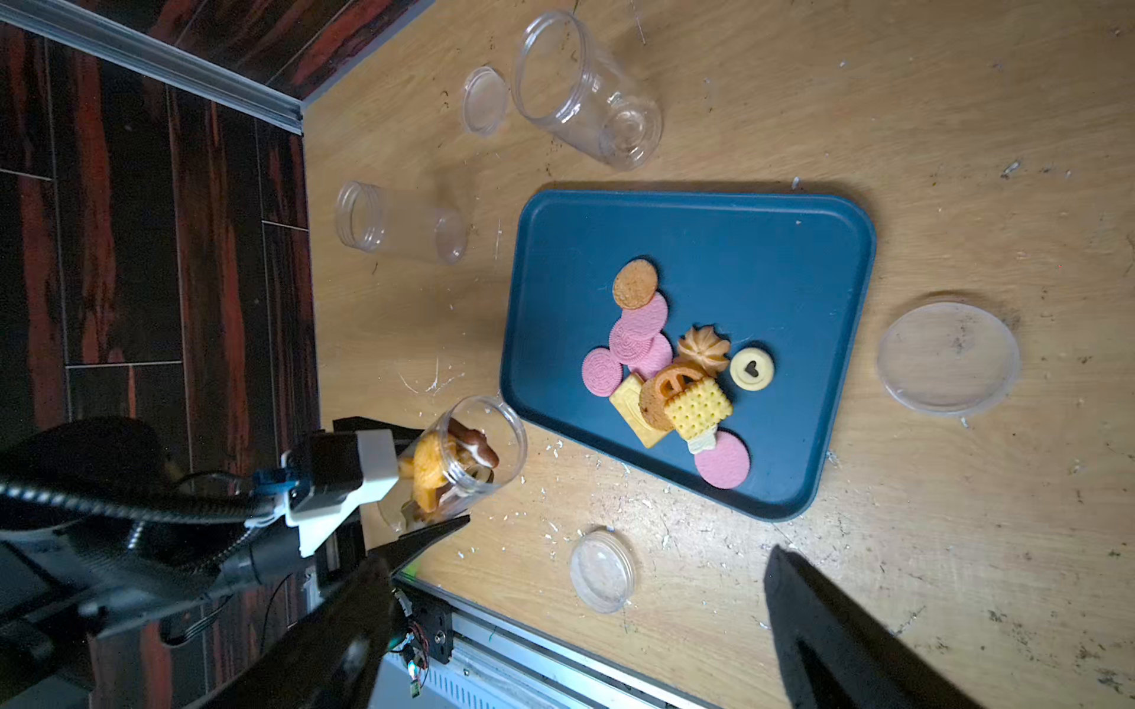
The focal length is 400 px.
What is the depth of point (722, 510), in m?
0.323
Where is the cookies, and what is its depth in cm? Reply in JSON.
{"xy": [670, 374], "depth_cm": 31.6}
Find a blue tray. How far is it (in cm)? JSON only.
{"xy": [736, 257], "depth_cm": 30.5}
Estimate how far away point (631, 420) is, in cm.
35.2
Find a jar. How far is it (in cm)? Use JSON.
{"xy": [457, 462], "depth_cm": 26.1}
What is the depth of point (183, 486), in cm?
20.9
